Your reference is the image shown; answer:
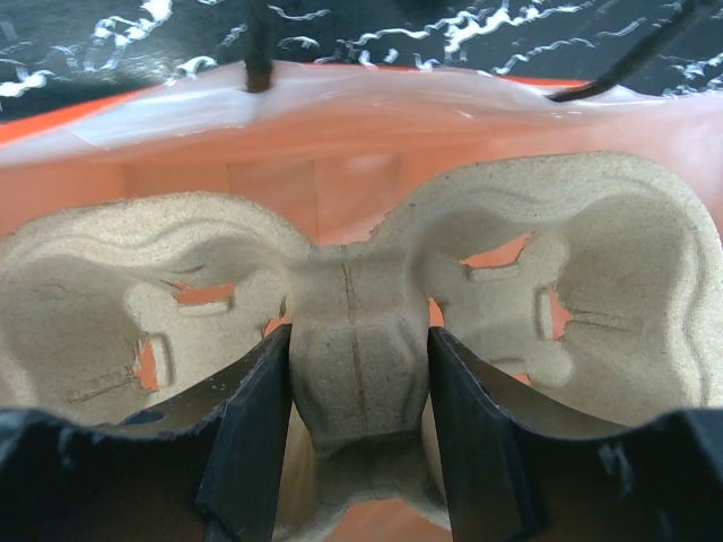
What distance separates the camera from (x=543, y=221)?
12.3cm

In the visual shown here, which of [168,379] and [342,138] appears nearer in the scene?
[168,379]

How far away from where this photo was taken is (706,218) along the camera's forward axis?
0.393 ft

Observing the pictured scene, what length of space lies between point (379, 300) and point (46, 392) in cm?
10.1

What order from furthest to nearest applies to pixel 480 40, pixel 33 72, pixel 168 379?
pixel 480 40
pixel 33 72
pixel 168 379

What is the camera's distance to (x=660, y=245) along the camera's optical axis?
12.8 cm

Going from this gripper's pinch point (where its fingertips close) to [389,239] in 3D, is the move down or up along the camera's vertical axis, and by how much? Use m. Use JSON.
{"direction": "up", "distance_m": 0.029}

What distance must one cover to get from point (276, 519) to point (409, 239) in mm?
82

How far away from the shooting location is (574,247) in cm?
15.1

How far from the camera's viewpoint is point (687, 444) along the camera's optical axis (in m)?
0.034

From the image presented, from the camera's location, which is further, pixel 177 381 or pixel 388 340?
pixel 177 381

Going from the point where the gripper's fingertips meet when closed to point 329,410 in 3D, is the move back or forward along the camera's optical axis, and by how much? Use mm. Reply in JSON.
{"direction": "back", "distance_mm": 33}

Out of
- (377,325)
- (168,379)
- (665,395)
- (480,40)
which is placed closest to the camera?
(377,325)

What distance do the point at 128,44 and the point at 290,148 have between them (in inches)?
5.24

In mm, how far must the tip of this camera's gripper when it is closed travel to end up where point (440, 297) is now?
31

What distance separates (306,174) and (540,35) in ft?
0.805

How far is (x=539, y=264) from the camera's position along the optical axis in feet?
0.516

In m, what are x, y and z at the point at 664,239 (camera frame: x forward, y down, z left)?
(0.126, -0.010, -0.086)

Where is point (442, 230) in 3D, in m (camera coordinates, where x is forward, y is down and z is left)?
(0.128, -0.013, -0.022)

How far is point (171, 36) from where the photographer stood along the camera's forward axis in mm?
307

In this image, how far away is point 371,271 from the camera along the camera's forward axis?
116 millimetres

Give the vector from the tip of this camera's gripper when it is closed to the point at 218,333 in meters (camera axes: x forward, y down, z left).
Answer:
(0.003, 0.001, 0.049)

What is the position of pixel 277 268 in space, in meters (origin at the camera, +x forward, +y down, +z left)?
(0.132, -0.002, 0.026)

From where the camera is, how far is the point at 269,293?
0.488 feet

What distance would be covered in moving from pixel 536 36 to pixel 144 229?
386 mm

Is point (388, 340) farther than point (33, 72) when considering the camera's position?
No

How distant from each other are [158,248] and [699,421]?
11.8 centimetres
